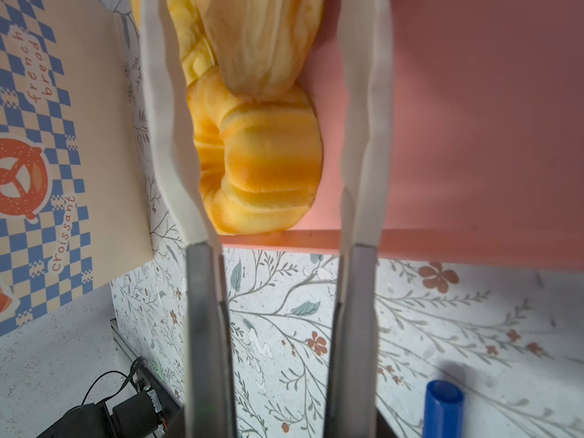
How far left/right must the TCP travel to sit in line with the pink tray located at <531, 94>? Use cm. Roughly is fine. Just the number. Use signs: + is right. +8
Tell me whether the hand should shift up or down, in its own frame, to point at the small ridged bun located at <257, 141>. up
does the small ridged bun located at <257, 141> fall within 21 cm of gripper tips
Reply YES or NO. YES
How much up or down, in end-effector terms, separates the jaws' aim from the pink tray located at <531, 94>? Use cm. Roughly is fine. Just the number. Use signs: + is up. +9
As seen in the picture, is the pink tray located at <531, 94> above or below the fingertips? above
